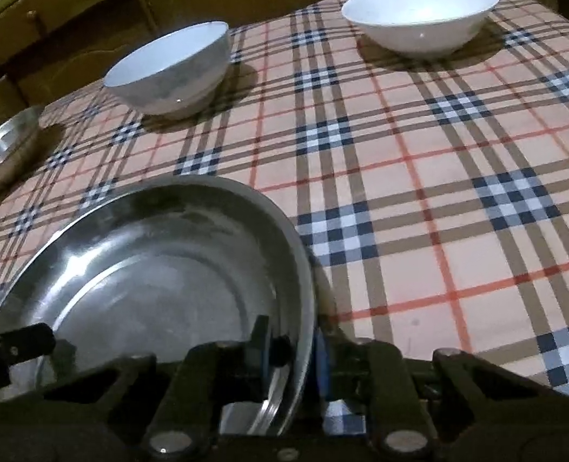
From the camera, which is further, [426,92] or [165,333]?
[426,92]

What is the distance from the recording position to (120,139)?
37.7 centimetres

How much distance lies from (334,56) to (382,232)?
0.236 metres

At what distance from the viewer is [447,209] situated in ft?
0.641

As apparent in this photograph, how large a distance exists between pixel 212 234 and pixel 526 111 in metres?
0.217

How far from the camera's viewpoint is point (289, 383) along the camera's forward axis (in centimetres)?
12.0

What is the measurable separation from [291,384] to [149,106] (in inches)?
11.13

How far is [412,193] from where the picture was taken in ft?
0.690

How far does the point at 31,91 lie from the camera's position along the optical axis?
74.0cm

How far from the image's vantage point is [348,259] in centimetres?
19.5

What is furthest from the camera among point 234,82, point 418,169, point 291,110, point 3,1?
point 3,1

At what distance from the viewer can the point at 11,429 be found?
5.0 cm

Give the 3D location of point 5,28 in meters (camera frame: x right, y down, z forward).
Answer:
(-0.574, -0.415, 0.604)

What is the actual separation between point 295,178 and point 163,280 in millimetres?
102

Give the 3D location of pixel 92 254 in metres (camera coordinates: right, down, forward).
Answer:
(-0.116, 0.014, 0.225)

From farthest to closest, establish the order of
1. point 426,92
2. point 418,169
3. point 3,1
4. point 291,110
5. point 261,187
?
point 3,1 → point 291,110 → point 426,92 → point 261,187 → point 418,169

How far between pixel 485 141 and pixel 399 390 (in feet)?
0.656

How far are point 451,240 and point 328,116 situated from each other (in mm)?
150

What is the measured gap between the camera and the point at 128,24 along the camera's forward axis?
2.133 feet

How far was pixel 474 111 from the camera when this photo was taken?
0.245 metres

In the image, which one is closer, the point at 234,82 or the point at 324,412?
the point at 324,412

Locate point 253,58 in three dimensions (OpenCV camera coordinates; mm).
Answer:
(-33, -186, 408)

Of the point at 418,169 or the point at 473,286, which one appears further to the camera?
the point at 418,169
